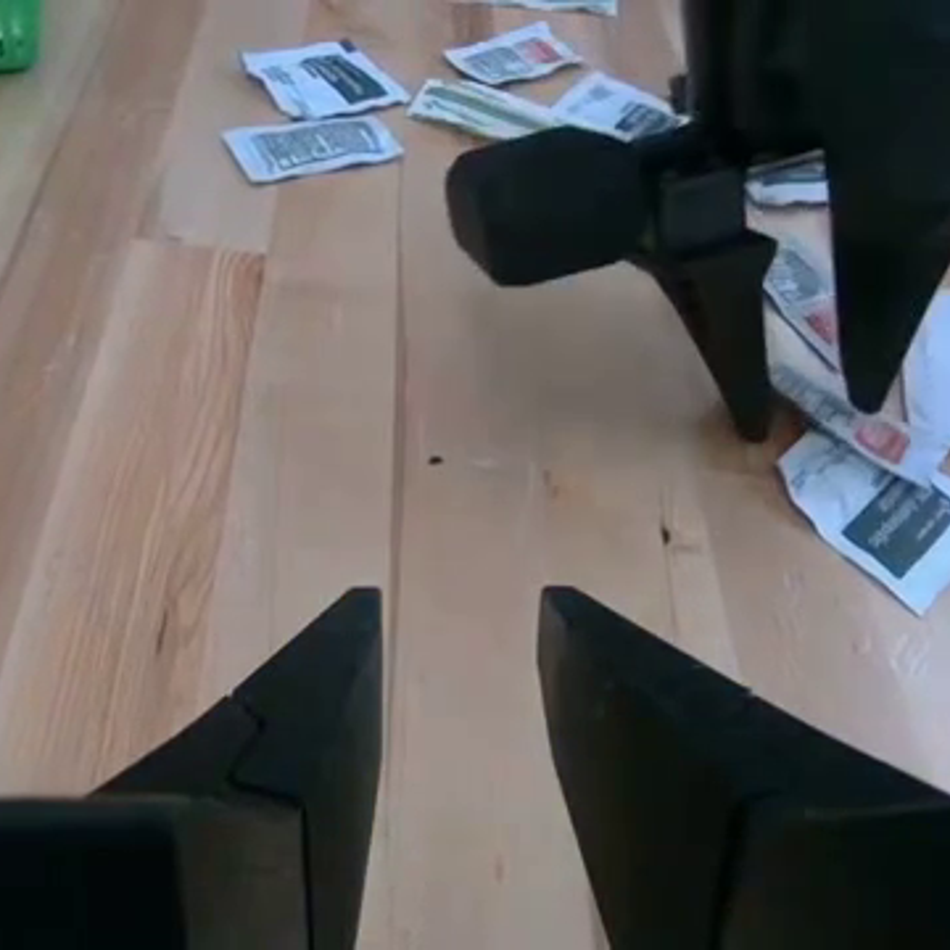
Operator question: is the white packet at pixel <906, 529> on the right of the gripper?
Yes
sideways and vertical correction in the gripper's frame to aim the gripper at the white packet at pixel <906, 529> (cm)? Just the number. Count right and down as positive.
(14, 4)
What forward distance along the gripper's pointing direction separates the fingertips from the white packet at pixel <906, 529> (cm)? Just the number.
14
